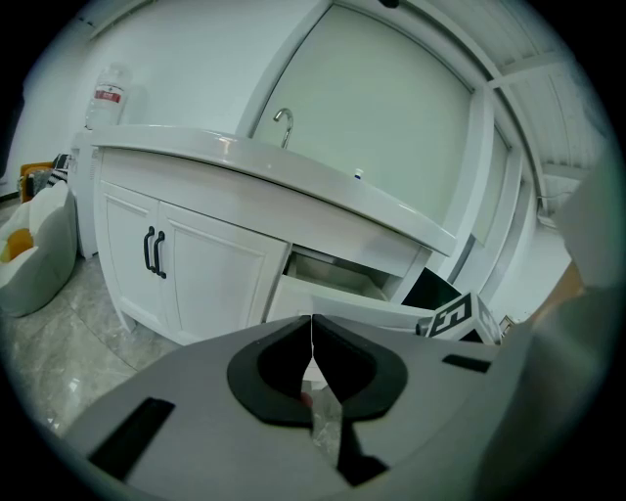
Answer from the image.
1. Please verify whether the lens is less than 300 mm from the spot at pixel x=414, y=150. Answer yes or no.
no
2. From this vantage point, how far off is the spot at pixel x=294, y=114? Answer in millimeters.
about 669 mm
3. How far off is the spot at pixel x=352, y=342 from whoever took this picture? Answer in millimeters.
about 67 mm
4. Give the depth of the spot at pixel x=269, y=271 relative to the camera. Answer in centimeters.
about 29.2 cm
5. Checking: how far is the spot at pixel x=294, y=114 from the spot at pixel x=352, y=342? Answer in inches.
about 40.2 in
